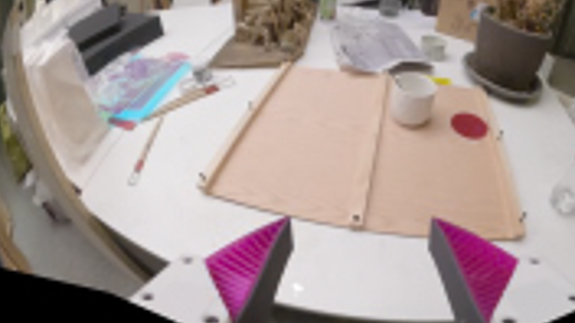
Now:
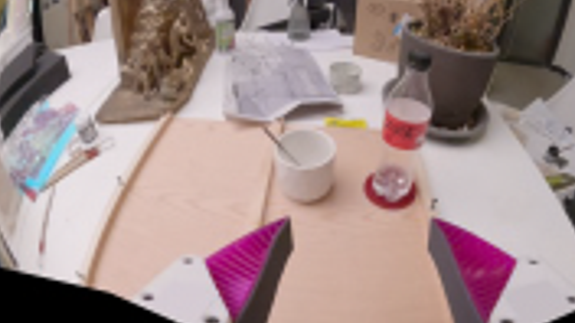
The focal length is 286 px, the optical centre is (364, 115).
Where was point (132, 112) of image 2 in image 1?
[252, 59]
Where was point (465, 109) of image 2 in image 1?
[525, 78]
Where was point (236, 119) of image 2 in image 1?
[350, 69]
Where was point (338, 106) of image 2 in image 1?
[429, 66]
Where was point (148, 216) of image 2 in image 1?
[280, 132]
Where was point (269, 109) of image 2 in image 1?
[376, 64]
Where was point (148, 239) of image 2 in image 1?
[280, 147]
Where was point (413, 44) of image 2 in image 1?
[488, 24]
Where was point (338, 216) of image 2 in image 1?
[433, 138]
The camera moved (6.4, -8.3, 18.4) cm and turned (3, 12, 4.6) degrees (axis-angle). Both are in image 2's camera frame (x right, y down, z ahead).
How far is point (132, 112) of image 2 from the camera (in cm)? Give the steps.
In image 1: (252, 59)
Lens distortion: too large to triangulate
Estimated depth ≈ 49.6 cm
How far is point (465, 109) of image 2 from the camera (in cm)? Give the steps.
In image 1: (525, 78)
Lens distortion: too large to triangulate
Estimated depth ≈ 58.9 cm
